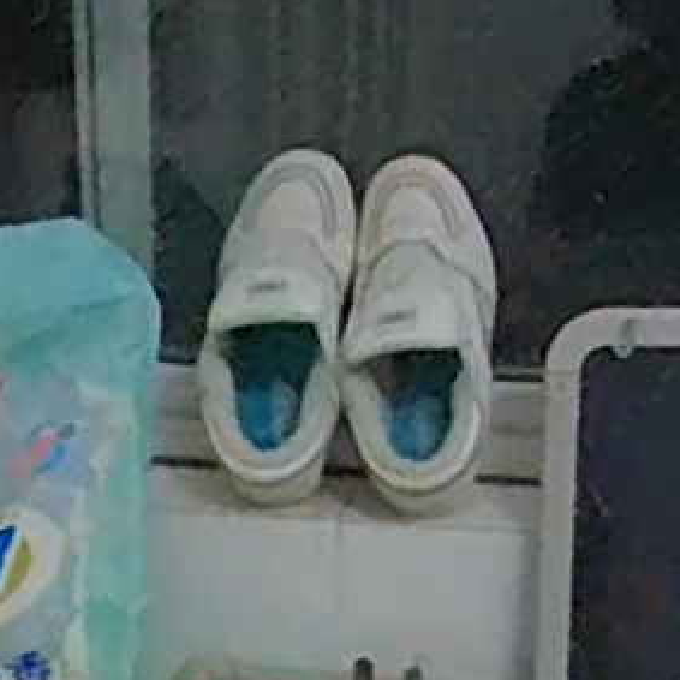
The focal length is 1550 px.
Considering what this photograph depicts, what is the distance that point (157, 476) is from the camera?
1.171m

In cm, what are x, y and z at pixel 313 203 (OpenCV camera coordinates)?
(-2.0, -10.4, 119.5)

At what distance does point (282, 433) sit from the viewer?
1192 millimetres

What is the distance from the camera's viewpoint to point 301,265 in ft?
3.782

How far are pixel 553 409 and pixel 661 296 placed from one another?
122 millimetres

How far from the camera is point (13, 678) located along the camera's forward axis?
3.763 ft

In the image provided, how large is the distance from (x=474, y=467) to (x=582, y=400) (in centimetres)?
10.1

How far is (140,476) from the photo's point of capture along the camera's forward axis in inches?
45.70

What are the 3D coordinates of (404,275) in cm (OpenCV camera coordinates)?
(4.7, -4.7, 114.1)

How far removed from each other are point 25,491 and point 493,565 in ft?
1.198

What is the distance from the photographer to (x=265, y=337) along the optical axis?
45.74 inches

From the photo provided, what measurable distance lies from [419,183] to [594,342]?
0.186 meters

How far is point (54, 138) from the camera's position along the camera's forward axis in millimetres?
1306

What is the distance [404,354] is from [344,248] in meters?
0.133

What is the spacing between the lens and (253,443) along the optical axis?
1.206 m

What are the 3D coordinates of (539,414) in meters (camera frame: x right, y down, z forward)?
(0.149, 0.056, 1.164)

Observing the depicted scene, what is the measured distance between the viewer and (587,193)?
1.126 m

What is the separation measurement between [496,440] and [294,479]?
0.160m
